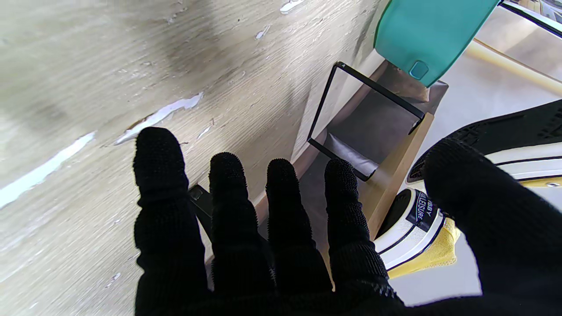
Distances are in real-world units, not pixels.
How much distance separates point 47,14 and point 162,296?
96 mm

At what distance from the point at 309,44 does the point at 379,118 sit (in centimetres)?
44.8

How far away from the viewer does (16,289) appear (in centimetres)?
12.6

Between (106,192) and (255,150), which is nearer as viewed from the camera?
(106,192)

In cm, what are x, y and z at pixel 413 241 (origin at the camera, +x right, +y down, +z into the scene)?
(10.9, 7.4, 20.6)

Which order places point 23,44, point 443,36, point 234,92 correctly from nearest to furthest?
point 23,44, point 234,92, point 443,36

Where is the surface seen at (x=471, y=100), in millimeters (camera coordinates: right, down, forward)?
(549, -164, 709)

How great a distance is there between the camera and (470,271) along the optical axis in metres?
0.449

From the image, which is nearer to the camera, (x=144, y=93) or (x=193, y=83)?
(x=144, y=93)

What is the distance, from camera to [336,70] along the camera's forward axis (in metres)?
0.394

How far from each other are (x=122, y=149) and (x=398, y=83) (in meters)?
0.722

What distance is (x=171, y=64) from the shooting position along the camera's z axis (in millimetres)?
127

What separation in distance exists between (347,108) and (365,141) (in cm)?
11.0

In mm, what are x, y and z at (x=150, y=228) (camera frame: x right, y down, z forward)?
(-45, 24, 79)

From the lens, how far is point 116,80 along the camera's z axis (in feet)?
0.351

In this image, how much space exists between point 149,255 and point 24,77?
0.241 ft

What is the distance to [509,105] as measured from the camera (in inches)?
27.91

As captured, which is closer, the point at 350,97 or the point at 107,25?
the point at 107,25

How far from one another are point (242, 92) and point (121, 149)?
0.101 metres

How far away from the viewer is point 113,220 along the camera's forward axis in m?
0.161

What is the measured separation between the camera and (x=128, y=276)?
8.81 inches

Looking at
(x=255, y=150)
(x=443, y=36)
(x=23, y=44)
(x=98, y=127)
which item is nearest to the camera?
(x=23, y=44)

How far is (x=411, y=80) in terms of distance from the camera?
69.0 centimetres
